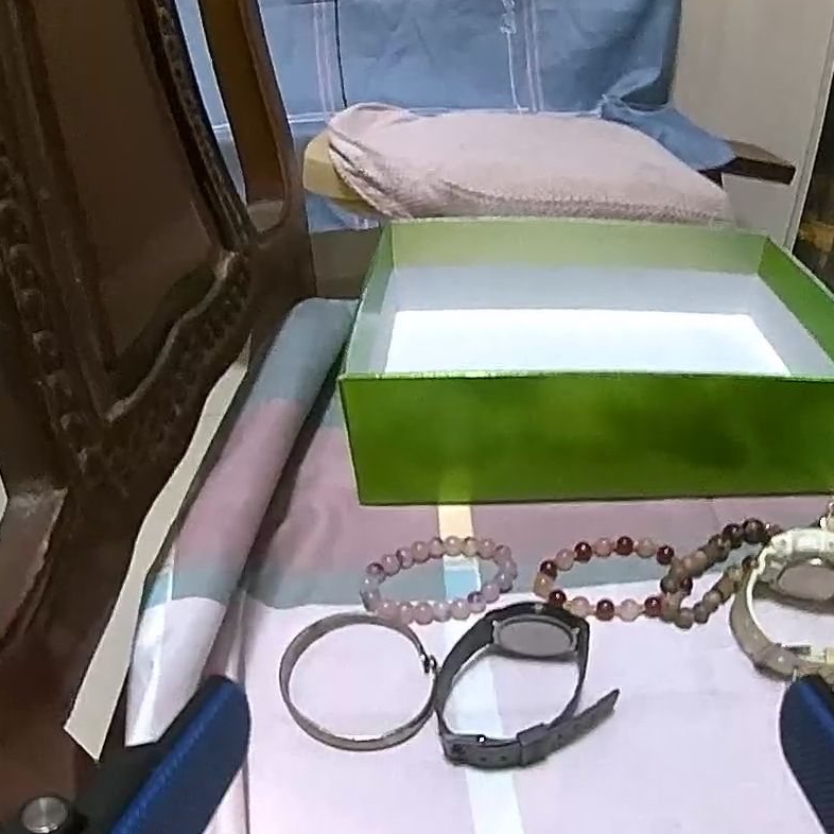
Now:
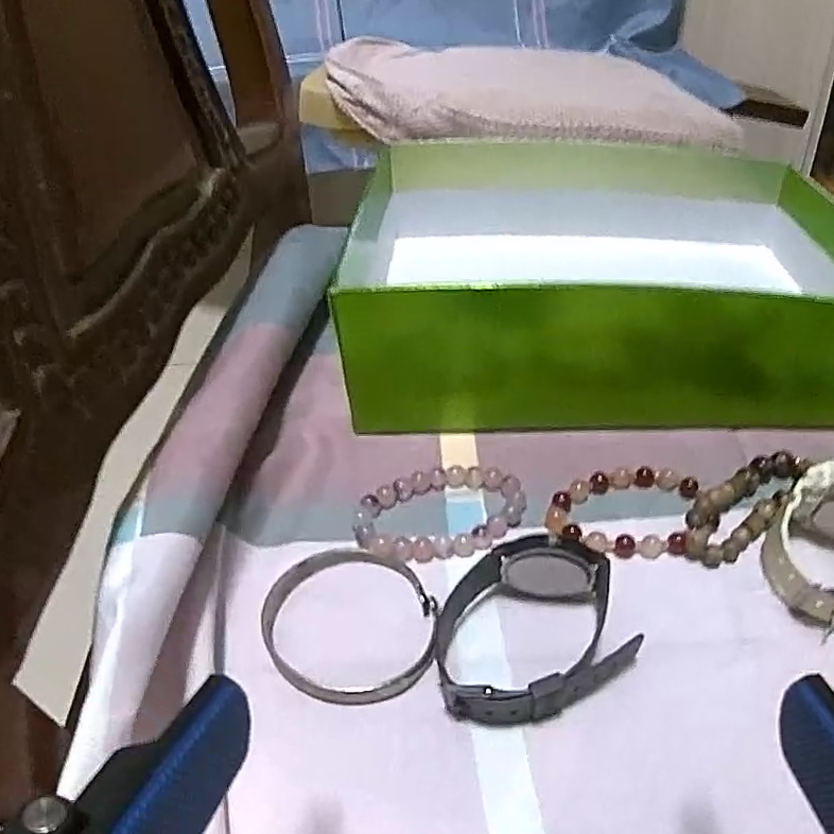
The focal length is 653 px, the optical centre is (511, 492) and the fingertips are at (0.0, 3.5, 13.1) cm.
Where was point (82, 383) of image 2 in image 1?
[118, 463]
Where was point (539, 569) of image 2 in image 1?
[527, 632]
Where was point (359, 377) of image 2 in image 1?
[364, 452]
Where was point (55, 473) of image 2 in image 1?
[98, 546]
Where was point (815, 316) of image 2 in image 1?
[785, 392]
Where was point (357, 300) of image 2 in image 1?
[363, 386]
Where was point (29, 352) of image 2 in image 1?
[73, 436]
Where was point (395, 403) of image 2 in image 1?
[397, 477]
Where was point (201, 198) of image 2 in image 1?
[217, 282]
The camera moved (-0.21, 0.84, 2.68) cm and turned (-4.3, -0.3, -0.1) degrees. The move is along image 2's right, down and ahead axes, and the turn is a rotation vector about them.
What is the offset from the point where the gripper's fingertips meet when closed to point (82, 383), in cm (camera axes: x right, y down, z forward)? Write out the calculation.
In image 1: (118, 463)
Lens distortion: too large to triangulate
Depth ≈ 16.6 cm
Right of the camera ≈ -13.1 cm
Down from the camera ≈ -3.3 cm
From the fingertips = (right, down, depth) - fingertips = (-13.1, -3.3, 16.6) - (0.0, 3.5, 13.1) = (-13.1, -6.8, 3.5) cm
Between the fingers? no
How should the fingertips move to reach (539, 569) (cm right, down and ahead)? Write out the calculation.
In image 1: (527, 632)
Lens distortion: too large to triangulate
Depth ≈ 21.7 cm
Right of the camera = (x - centre x) · depth / focal length = (539 - 511) · 21.7 / 653 = 0.9 cm
Down from the camera = (y - centre y) · depth / focal length = (569 - 492) · 21.7 / 653 = 2.6 cm
From the fingertips = (right, down, depth) - fingertips = (0.9, 2.6, 21.7) - (0.0, 3.5, 13.1) = (0.9, -0.9, 8.6) cm
Between the fingers? no
